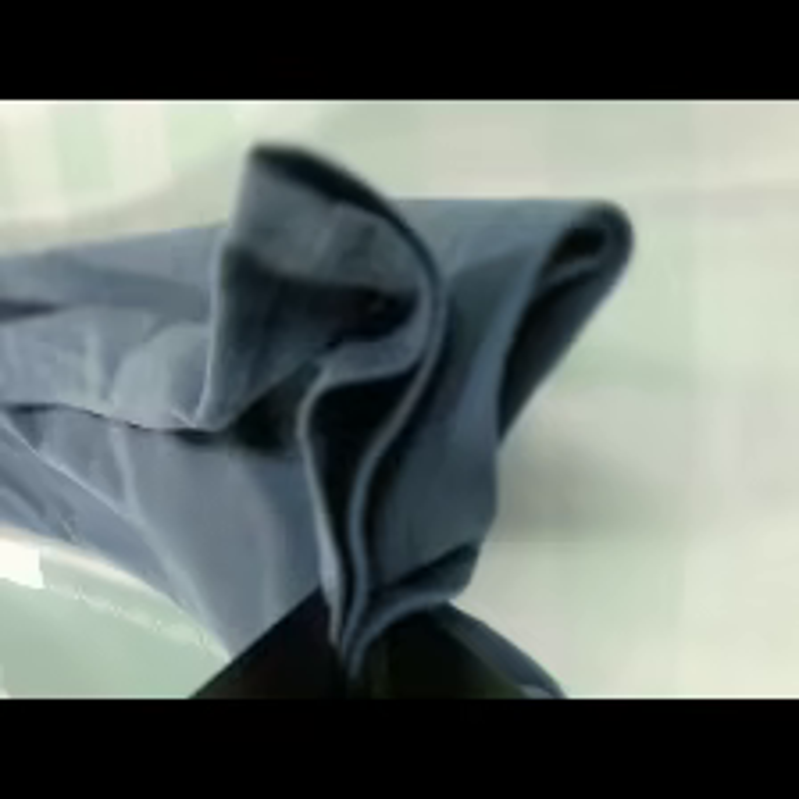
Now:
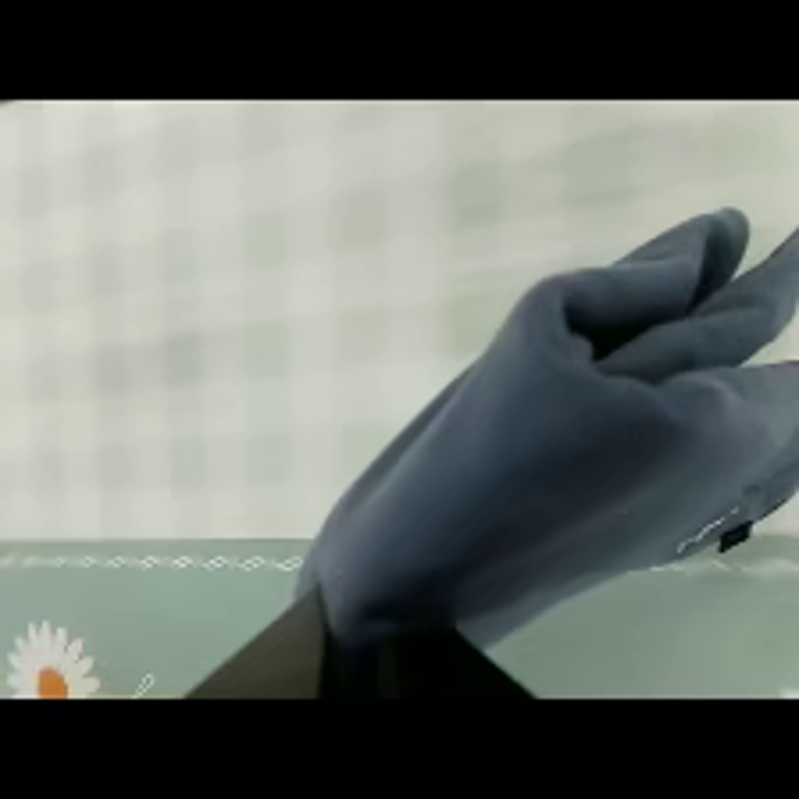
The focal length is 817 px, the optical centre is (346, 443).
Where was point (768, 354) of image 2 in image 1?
out of view
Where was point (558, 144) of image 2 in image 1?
out of view
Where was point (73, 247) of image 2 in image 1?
out of view
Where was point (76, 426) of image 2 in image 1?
out of view
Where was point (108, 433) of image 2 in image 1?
out of view
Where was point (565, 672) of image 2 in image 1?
out of view
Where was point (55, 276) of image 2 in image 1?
out of view
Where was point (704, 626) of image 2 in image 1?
out of view
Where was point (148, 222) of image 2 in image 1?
out of view
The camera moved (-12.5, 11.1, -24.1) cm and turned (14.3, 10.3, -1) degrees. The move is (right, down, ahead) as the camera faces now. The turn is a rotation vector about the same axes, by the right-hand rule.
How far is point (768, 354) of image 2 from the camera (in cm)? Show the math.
In image 1: out of view, so can't triangulate
Depth ≈ 43.9 cm
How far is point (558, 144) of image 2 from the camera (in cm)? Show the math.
In image 1: out of view, so can't triangulate
Depth ≈ 49.7 cm
